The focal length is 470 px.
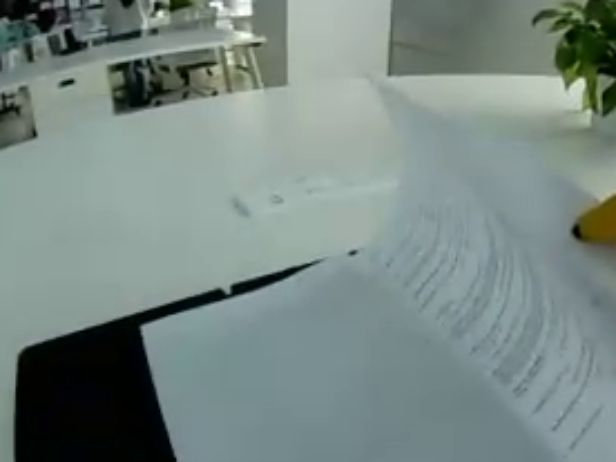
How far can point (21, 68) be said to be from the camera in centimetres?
248.8

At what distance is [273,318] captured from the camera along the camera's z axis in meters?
0.343

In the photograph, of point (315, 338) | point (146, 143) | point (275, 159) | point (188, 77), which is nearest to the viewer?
point (315, 338)

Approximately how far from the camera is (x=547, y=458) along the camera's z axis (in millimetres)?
211

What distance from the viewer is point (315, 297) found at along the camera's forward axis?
35.8cm

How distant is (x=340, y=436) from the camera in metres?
0.246

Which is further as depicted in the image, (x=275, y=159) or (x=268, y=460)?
(x=275, y=159)

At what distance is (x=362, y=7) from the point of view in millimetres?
2787

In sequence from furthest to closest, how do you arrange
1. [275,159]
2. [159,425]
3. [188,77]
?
[188,77]
[275,159]
[159,425]

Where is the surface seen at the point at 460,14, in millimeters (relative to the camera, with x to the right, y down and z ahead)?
(1012, -1553, 2947)

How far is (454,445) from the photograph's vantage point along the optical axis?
230mm

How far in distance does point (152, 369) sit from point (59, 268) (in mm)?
199

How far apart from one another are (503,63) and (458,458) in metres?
3.075

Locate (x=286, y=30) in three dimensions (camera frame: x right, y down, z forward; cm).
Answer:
(-15.8, -121.0, 266.5)

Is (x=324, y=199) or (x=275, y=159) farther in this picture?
(x=275, y=159)

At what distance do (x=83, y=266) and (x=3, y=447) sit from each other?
213 mm

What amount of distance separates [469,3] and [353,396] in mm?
3251

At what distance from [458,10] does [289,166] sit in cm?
295.7

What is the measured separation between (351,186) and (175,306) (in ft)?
0.887

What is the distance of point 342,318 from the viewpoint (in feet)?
1.095

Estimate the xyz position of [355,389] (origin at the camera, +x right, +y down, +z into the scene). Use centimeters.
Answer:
(2.8, 9.7, 27.6)

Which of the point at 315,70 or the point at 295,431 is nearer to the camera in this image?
the point at 295,431

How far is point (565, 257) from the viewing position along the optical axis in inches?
6.47
